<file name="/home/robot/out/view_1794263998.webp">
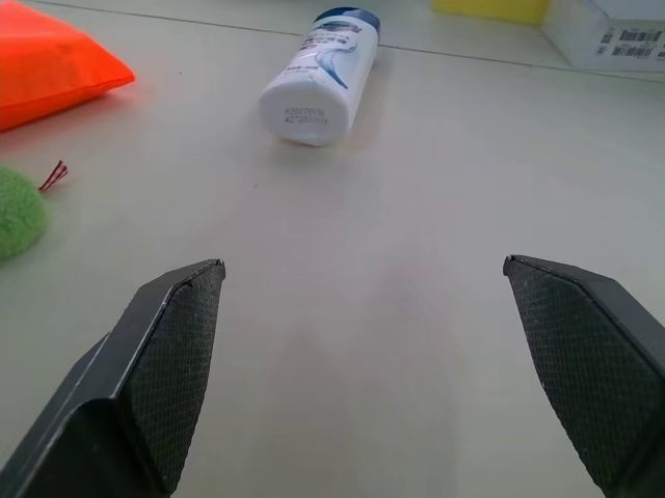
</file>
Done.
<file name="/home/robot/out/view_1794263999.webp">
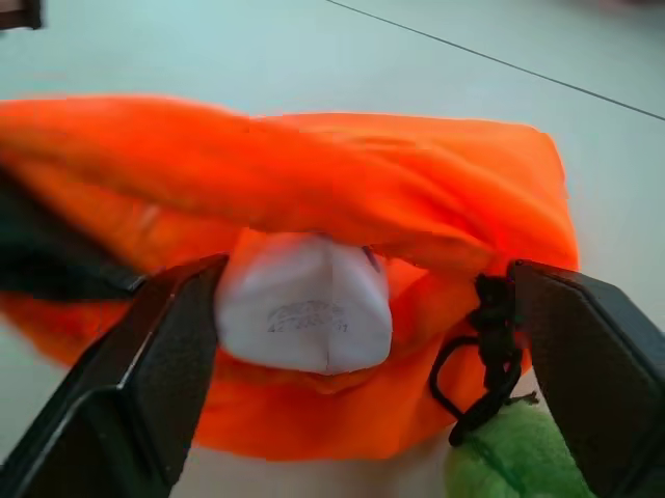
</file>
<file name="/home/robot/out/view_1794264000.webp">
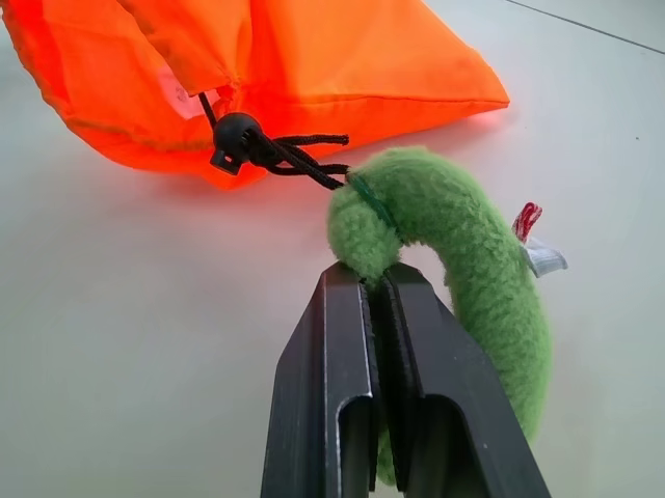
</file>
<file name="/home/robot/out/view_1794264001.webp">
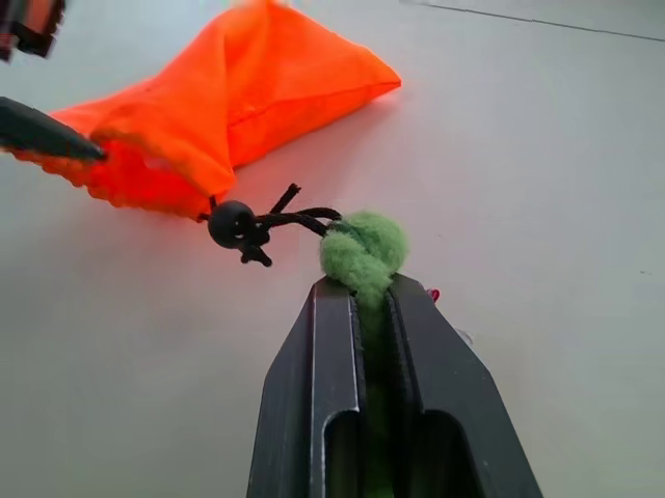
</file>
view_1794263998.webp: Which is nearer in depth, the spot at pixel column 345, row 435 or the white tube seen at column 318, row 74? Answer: That's the spot at pixel column 345, row 435.
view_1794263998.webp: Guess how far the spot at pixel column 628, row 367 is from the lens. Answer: It's 6.1 centimeters away.
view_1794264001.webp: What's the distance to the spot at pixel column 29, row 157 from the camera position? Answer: Close to 16.0 centimeters.
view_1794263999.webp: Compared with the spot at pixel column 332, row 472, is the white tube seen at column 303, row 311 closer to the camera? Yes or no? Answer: yes
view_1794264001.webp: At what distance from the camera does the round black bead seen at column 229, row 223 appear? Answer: The depth is 12.8 centimeters.
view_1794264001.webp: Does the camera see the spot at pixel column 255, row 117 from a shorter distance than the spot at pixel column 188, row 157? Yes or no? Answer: no
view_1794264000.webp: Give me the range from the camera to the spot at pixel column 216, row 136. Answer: About 13.2 centimeters.
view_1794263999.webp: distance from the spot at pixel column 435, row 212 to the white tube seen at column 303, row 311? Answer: roughly 3.7 centimeters
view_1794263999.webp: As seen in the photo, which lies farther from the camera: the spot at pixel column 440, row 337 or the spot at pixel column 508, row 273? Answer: The spot at pixel column 440, row 337 sits farther back.
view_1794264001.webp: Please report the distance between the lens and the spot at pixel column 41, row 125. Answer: That's 14.8 centimeters.
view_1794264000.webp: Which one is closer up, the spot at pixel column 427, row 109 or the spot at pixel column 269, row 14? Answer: The spot at pixel column 269, row 14, by the look of it.
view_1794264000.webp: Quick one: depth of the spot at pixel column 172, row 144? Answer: 16.4 centimeters from the camera.
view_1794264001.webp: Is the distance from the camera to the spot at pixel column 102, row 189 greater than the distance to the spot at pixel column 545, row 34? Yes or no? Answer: no
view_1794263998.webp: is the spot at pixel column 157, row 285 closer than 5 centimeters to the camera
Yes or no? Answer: no
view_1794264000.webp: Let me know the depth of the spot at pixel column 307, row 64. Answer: I'd say 16.2 centimeters.
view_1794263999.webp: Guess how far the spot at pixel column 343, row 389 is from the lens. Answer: About 11.4 centimeters from the camera.
